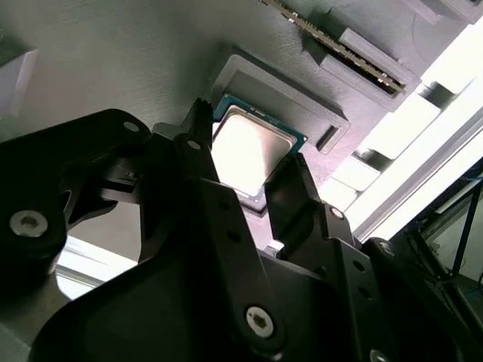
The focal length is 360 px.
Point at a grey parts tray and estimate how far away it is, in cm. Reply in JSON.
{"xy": [241, 75], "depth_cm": 14.0}
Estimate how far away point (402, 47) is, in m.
0.143
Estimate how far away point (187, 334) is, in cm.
6.4
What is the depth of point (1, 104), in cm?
14.4
